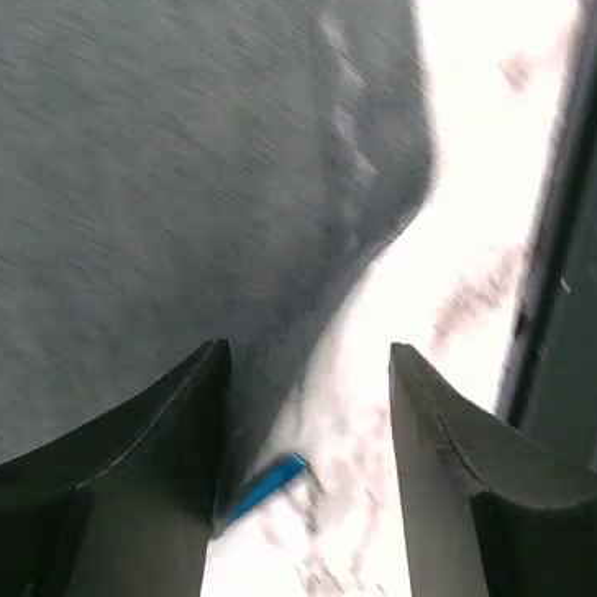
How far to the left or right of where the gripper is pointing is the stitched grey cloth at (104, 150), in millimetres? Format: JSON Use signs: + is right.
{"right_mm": -43}
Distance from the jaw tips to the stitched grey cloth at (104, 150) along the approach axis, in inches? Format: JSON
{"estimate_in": 1.1}
